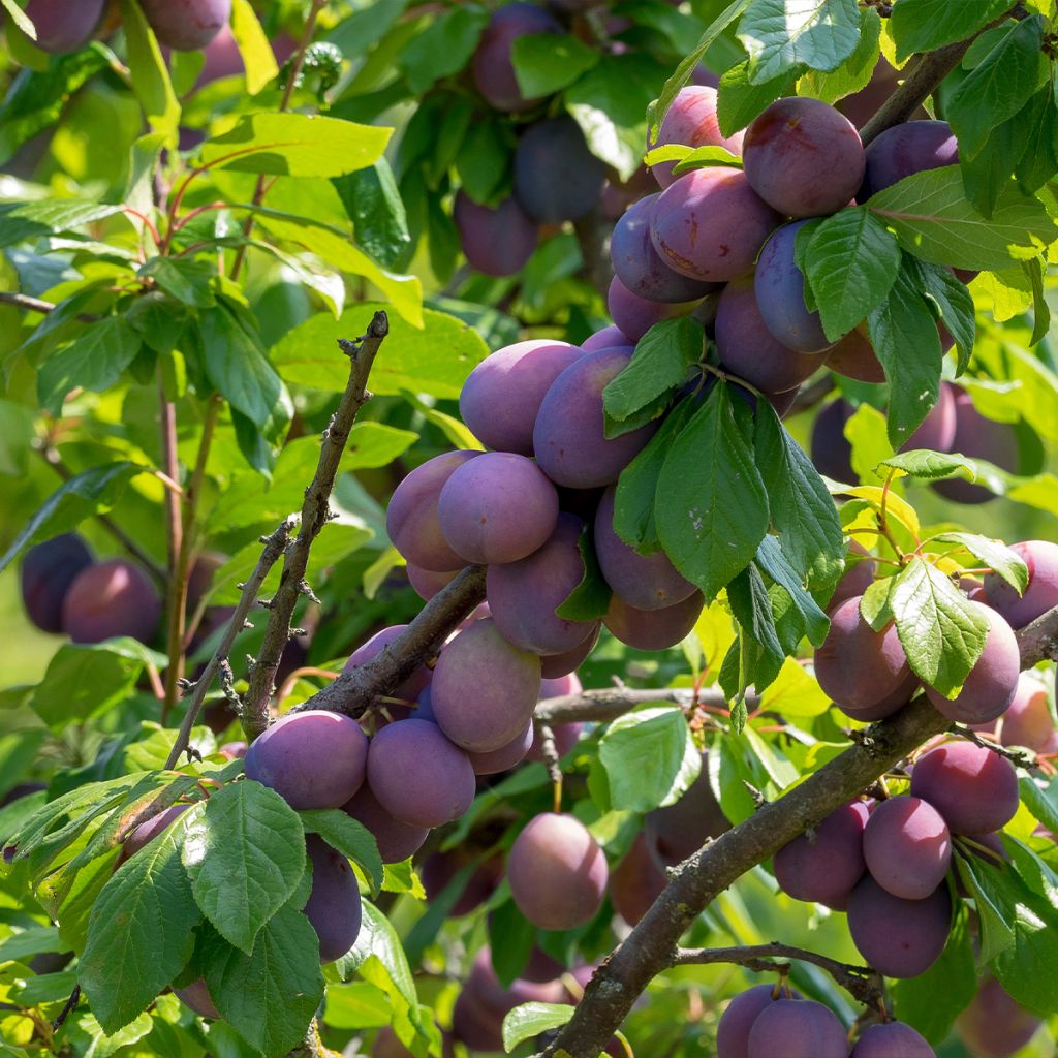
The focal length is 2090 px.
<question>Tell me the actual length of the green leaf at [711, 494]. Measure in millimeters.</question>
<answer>68 millimetres.</answer>
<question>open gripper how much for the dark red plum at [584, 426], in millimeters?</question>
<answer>38 millimetres.</answer>
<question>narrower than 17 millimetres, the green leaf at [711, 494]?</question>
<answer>No.</answer>
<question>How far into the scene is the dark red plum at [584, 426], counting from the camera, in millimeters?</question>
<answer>667 millimetres.</answer>
